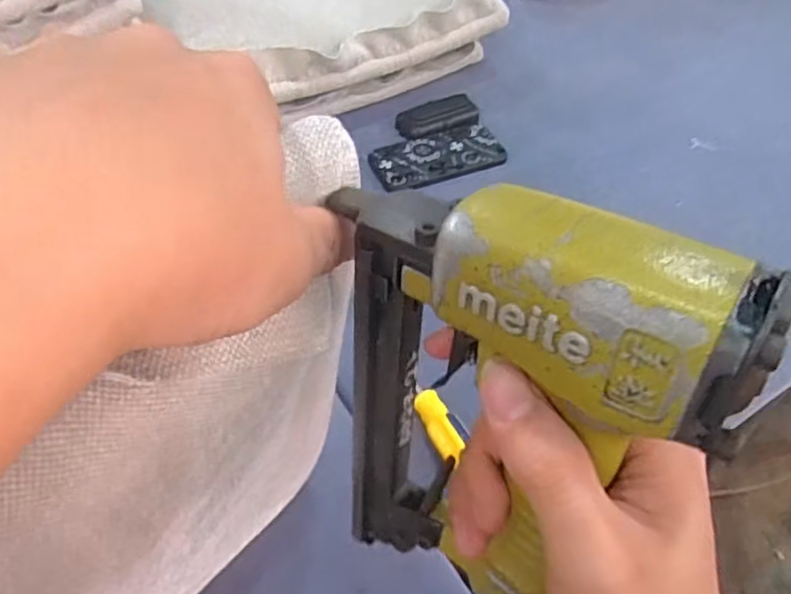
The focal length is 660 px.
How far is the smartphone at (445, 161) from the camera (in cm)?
83.7
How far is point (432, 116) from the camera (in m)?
0.856
